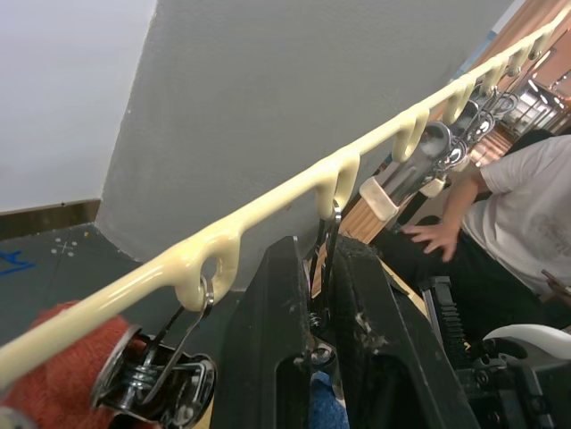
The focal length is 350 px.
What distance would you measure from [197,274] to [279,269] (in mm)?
18

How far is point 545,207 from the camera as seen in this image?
900 millimetres

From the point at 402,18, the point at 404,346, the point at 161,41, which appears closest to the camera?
the point at 404,346

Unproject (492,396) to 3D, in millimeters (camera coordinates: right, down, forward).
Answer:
(87, 74, 138)

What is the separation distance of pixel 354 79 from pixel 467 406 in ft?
2.069

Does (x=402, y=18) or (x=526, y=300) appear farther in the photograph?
(x=526, y=300)

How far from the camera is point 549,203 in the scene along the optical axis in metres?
0.896

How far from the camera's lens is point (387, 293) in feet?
0.234

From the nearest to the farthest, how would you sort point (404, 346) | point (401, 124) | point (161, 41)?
point (404, 346)
point (401, 124)
point (161, 41)

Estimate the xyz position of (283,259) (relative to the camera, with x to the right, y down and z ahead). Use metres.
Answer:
(0.001, 0.011, 0.081)

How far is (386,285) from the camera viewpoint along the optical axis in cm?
7.4

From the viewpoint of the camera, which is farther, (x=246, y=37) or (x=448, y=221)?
(x=448, y=221)

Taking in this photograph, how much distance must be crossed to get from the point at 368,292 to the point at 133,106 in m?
0.934

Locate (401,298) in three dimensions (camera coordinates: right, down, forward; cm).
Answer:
(2.7, 1.9, 7.8)

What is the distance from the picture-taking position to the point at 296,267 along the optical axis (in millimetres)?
78

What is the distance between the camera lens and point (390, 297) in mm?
71

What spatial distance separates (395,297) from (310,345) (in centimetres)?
2.6

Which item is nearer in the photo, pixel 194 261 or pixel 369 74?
pixel 194 261

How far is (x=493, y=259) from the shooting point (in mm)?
968

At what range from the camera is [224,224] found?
0.081m

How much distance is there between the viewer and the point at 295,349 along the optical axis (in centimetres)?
6.0

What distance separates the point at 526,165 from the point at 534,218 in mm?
143

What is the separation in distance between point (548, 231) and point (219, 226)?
1093mm
